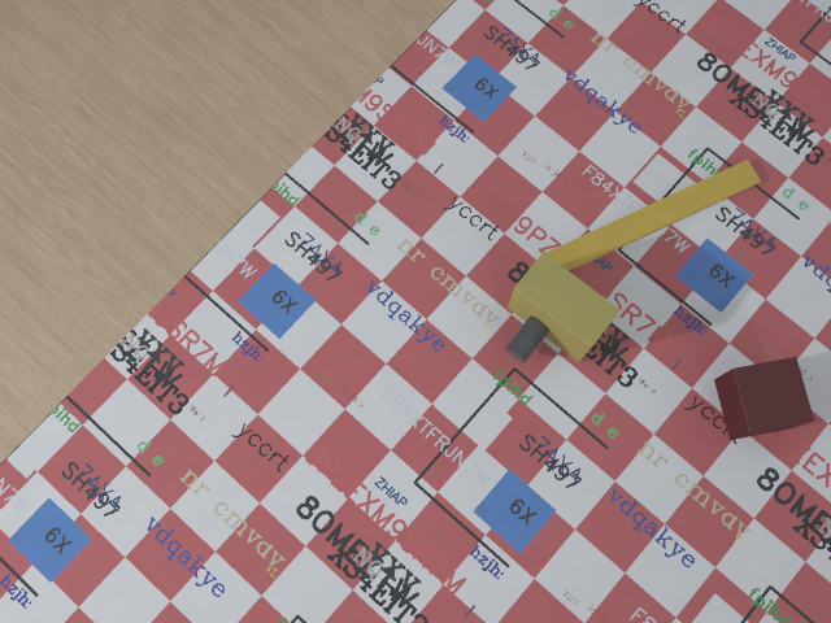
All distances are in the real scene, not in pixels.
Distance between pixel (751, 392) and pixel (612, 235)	14.3cm
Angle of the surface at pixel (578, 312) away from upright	90 degrees
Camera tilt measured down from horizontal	76 degrees
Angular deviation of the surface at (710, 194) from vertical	89 degrees
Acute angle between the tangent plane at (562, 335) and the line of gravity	0 degrees
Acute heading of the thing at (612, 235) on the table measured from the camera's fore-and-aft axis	65 degrees
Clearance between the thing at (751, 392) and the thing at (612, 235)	10.9cm
